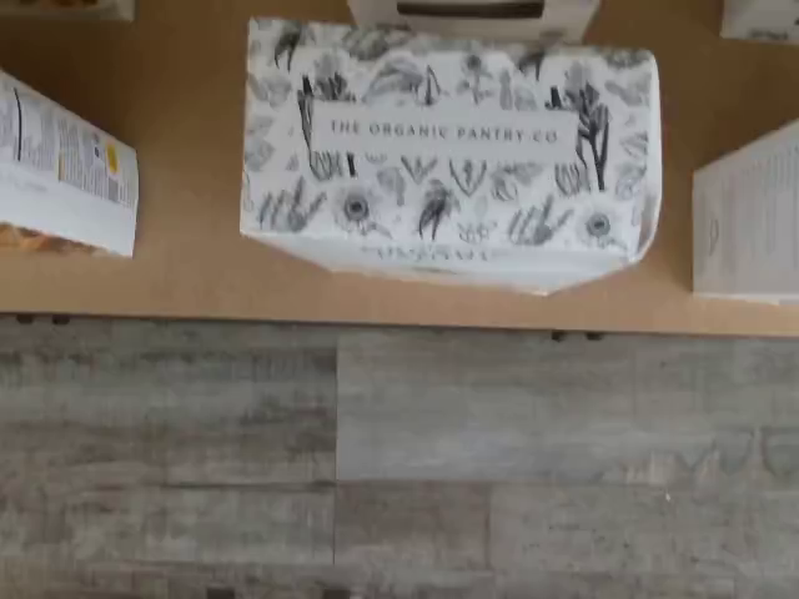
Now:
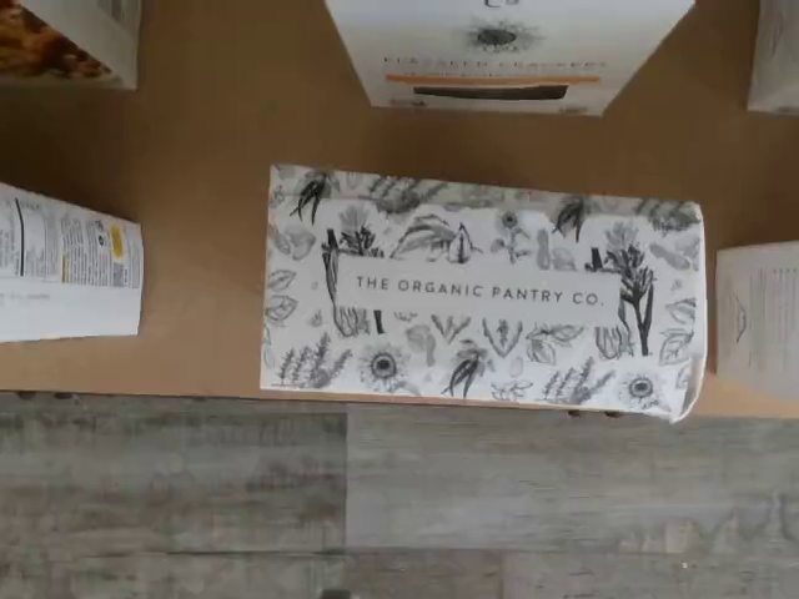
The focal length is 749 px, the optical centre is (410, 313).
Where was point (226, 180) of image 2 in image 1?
[219, 108]
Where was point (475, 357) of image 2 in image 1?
[442, 197]
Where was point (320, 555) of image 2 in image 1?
[310, 488]
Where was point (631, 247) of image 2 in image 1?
[587, 85]
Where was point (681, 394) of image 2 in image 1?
[636, 232]
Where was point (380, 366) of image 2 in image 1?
[353, 208]
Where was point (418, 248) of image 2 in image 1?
[388, 92]
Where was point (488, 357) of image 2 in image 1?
[455, 197]
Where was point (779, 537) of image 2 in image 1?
[761, 469]
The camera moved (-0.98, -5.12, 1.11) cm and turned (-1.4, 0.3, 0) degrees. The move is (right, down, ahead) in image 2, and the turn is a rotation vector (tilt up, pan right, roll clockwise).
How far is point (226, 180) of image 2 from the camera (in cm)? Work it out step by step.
Same point in image 1: (219, 108)
Lens distortion: small
With the camera's turn undone = (219, 108) rotated by (1.4, -0.3, 0) degrees = (213, 88)
Parallax in y = 88 - 180 = -92 px
Pixels from centre = 88 - 313 = -225 px
Depth = (focal length · move down - pixels from centre · move ahead) / parallax = (749 · (-5.12) - (-225) · 1.11) / (-92) = (-3834.88 - (-249.75)) / (-92) = -3585.13 / (-92) = 39.0 cm
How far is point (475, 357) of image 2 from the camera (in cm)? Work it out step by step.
Same point in image 1: (442, 197)
Lens distortion: small
With the camera's turn undone = (442, 197) rotated by (1.4, -0.3, 0) degrees = (438, 178)
Parallax in y = 178 - 357 = -179 px
Pixels from centre = 178 - 313 = -135 px
Depth = (focal length · move down - pixels from centre · move ahead) / parallax = (749 · (-5.12) - (-135) · 1.11) / (-179) = (-3834.88 - (-149.85)) / (-179) = -3685.03 / (-179) = 20.6 cm
